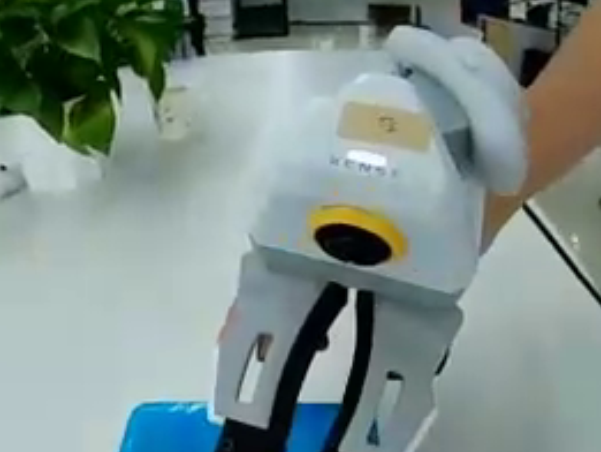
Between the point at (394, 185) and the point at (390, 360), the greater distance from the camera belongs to the point at (390, 360).
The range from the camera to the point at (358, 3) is 5818 mm.
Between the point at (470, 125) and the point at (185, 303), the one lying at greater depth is the point at (185, 303).
